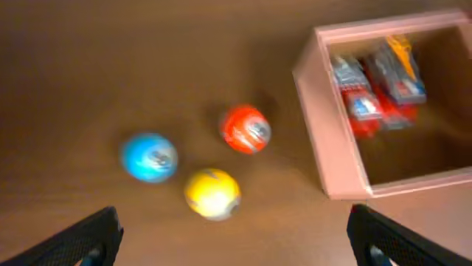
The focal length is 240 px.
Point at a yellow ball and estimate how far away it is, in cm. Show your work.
Pixel: (212, 193)
Opposite edges: (191, 177), (233, 210)
Size in the image = sqrt((233 - 191)**2 + (210 - 177)**2) = 53 px
Actual size ~ 6.4 cm
Depth = focal length * actual size / size in the image = 240 * 6.4 / 53 = 29.0 cm
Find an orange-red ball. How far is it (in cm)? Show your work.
Pixel: (245, 128)
Opposite edges: (227, 111), (264, 147)
Size in the image = sqrt((264 - 227)**2 + (147 - 111)**2) = 52 px
Actual size ~ 6.6 cm
Depth = focal length * actual size / size in the image = 240 * 6.6 / 52 = 30.5 cm
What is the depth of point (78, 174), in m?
0.328
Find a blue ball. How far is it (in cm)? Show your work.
Pixel: (148, 157)
Opposite edges: (121, 158), (177, 158)
Size in the image = 177 - 121 = 56 px
Actual size ~ 6.6 cm
Depth = focal length * actual size / size in the image = 240 * 6.6 / 56 = 28.3 cm
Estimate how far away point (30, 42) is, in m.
0.383
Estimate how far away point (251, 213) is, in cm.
31.8
